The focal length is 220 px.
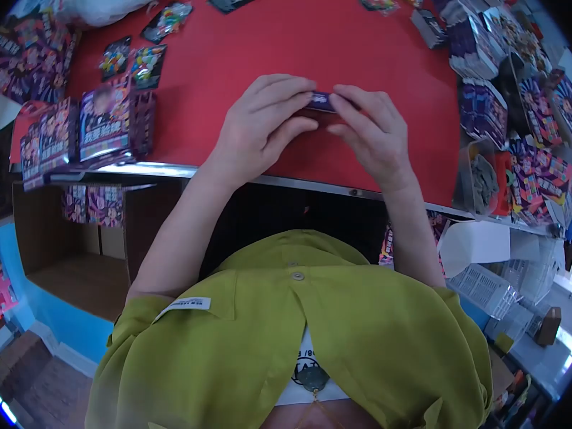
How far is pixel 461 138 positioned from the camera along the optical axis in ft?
1.09

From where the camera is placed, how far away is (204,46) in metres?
0.25

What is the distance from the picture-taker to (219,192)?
0.22 m

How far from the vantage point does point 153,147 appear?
0.908 feet

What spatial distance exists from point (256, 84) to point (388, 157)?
14.7cm

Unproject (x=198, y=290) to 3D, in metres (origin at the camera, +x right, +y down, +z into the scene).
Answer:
(-0.078, 0.068, 0.176)

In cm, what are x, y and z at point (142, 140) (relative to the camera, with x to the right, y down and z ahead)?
(-19.9, -10.4, 24.7)

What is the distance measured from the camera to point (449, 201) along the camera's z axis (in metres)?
0.34

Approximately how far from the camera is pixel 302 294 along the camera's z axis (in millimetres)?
185

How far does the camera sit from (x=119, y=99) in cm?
18.1

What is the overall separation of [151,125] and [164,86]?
0.07 meters

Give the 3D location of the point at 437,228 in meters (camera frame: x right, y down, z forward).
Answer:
(0.526, 0.049, 0.632)

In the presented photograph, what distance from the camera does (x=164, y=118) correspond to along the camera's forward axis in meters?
0.27

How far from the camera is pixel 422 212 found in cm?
25.3
